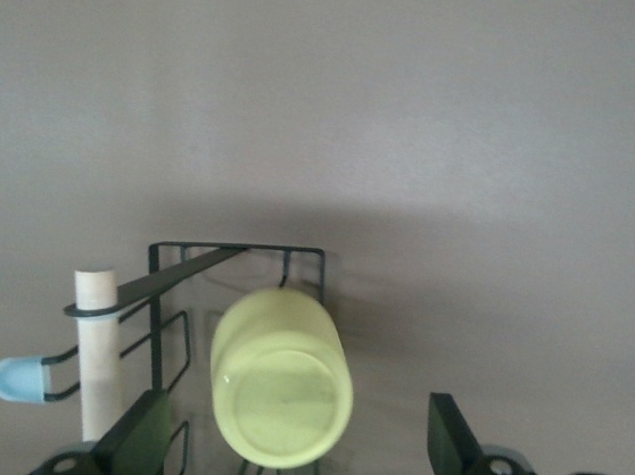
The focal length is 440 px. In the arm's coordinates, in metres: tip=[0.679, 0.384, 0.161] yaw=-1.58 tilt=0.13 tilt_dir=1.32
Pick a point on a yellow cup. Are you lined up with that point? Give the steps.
Yellow cup: pixel (282, 376)
Spot straight below the gripper: (315, 375)
Error right in the picture ≈ -0.014 m
Error up in the picture ≈ -0.001 m
Picture right, in the arm's axes = (cos(yaw), sin(yaw)) = (cos(-1.58), sin(-1.58)) = (-0.009, -1.000)
Picture up, in the arm's axes = (-sin(yaw), cos(yaw)) = (1.000, -0.009)
Move = error right × picture right + error up × picture up = -0.014 × (-0.009, -1.000) + (-0.001) × (1.000, -0.009) = (-0.001, 0.014) m
Goal = tip + move = (0.679, 0.384) + (-0.001, 0.014) = (0.678, 0.398) m
Distance to move = √((-0.001)² + 0.014²) = 0.014 m
Lined up (within 0.02 m)? 0.014 < 0.02, so yes
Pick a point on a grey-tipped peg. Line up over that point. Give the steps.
Grey-tipped peg: pixel (17, 376)
Spot straight below the gripper: (315, 375)
Error right in the picture ≈ -0.127 m
Error up in the picture ≈ 0.001 m
Picture right, in the arm's axes = (cos(yaw), sin(yaw)) = (cos(-1.58), sin(-1.58)) = (-0.009, -1.000)
Picture up, in the arm's axes = (-sin(yaw), cos(yaw)) = (1.000, -0.009)
Move = error right × picture right + error up × picture up = -0.127 × (-0.009, -1.000) + 0.001 × (1.000, -0.009) = (0.002, 0.127) m
Goal = tip + move = (0.679, 0.384) + (0.002, 0.127) = (0.681, 0.511) m
Distance to move = √(0.002² + 0.127²) = 0.127 m
Lined up before moving (within 0.02 m)? 0.127 ≥ 0.02, so no
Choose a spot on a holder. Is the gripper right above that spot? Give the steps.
Holder: pixel (183, 272)
Spot straight below the gripper: (315, 375)
Error right in the picture ≈ -0.076 m
Error up in the picture ≈ 0.038 m
Picture right, in the arm's axes = (cos(yaw), sin(yaw)) = (cos(-1.58), sin(-1.58)) = (-0.009, -1.000)
Picture up, in the arm's axes = (-sin(yaw), cos(yaw)) = (1.000, -0.009)
Move = error right × picture right + error up × picture up = -0.076 × (-0.009, -1.000) + 0.038 × (1.000, -0.009) = (0.039, 0.076) m
Goal = tip + move = (0.679, 0.384) + (0.039, 0.076) = (0.718, 0.460) m
Distance to move = √(0.039² + 0.076²) = 0.085 m
Lined up (within 0.02 m)? 0.085 ≥ 0.02, so no
